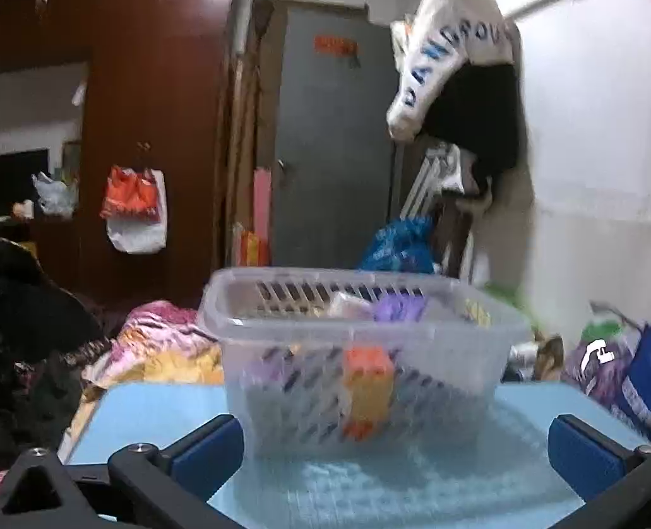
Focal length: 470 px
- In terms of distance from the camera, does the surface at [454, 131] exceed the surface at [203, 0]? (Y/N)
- N.
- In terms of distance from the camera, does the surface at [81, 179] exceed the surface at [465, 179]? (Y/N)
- Y.
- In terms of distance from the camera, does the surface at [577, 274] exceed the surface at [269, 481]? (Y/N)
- Y.
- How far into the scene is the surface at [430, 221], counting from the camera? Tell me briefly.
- That's 2.02 meters.
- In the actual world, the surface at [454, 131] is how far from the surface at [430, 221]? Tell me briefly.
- Roughly 0.65 meters.
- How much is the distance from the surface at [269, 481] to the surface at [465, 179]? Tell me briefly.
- Approximately 1.42 meters.
